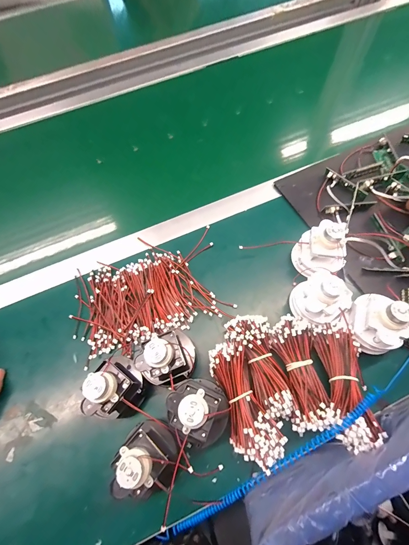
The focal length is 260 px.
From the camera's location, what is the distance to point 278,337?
0.34 meters

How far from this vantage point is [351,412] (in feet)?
0.90

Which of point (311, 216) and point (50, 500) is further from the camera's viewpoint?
point (311, 216)

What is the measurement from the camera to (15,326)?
1.312ft

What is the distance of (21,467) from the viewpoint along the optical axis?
0.32m

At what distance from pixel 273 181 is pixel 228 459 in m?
0.44

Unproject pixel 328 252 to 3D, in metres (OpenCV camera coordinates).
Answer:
(0.166, -0.027, 0.349)

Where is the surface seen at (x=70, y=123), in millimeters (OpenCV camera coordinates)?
(-328, -367, 642)

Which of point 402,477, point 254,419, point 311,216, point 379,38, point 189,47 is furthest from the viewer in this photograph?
point 379,38

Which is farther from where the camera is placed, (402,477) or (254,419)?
(254,419)

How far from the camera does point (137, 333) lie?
373 mm

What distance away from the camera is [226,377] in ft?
1.02

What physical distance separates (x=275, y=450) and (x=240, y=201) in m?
0.37

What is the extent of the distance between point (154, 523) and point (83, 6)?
129.7cm

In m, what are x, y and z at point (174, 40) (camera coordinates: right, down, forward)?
(-0.080, -0.616, 0.695)

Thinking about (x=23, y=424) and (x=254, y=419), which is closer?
(x=254, y=419)

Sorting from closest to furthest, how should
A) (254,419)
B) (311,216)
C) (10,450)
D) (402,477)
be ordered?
(402,477) < (254,419) < (10,450) < (311,216)

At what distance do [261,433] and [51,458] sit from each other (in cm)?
26.3

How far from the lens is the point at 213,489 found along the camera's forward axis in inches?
11.82

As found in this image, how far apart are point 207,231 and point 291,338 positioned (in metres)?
0.22

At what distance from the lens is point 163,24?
3.695 feet

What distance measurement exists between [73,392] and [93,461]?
0.09 metres

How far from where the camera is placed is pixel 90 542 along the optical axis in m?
0.29
